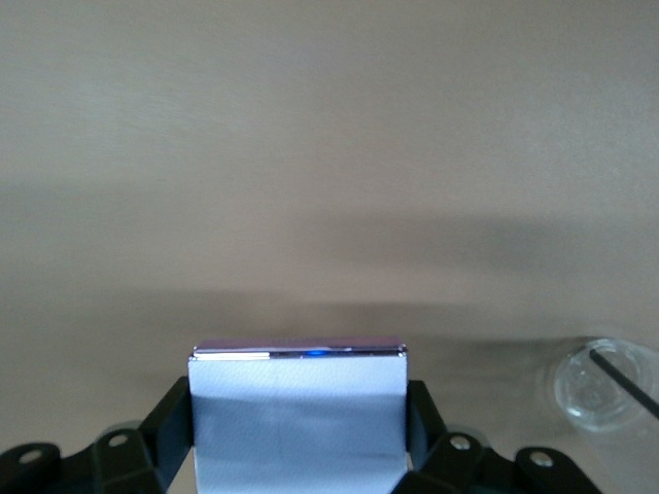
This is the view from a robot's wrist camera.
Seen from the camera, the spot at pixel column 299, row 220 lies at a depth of 23.1cm.
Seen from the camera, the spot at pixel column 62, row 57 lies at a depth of 21.2cm.
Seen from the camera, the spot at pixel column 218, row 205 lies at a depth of 22.9cm.
